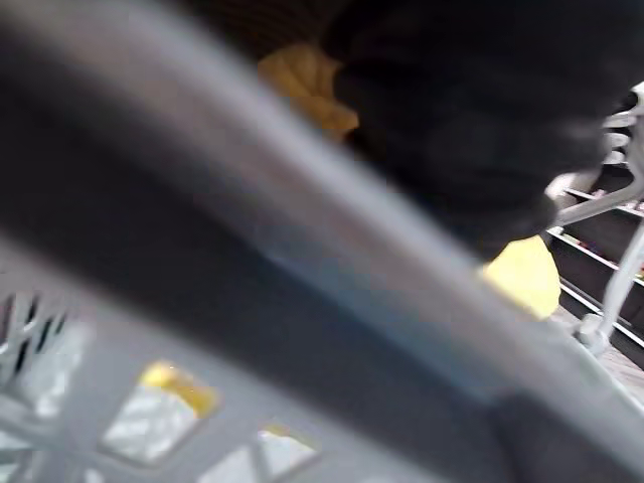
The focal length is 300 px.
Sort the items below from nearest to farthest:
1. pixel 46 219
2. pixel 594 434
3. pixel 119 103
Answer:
pixel 46 219, pixel 119 103, pixel 594 434

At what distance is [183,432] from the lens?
9.8cm

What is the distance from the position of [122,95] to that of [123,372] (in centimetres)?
7.8

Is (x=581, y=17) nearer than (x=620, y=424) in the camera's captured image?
Yes

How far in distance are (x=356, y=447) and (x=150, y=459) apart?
0.195 ft

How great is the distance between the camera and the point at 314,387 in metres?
0.079

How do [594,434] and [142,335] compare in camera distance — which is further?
[594,434]

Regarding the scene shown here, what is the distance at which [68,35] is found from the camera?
9.0cm

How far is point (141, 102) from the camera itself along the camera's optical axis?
9.1 centimetres

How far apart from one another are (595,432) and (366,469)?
0.093 m

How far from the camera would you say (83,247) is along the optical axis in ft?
0.220

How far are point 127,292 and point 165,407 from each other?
7.2cm

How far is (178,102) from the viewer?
9.7 centimetres

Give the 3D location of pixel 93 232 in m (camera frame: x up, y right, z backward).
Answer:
(0.004, -0.054, -0.069)

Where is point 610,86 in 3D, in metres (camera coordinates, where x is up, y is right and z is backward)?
(0.045, 0.077, -0.084)

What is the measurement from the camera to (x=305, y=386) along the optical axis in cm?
7.7

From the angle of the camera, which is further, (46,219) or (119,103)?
(119,103)

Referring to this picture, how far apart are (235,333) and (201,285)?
1.5 centimetres

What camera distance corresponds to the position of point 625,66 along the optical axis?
3.21 inches

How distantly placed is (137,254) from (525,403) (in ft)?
0.432

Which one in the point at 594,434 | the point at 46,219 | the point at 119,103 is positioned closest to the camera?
the point at 46,219

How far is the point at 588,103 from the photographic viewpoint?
8.6 cm

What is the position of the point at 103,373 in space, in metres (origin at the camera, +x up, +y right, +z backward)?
(-0.030, -0.056, -0.075)
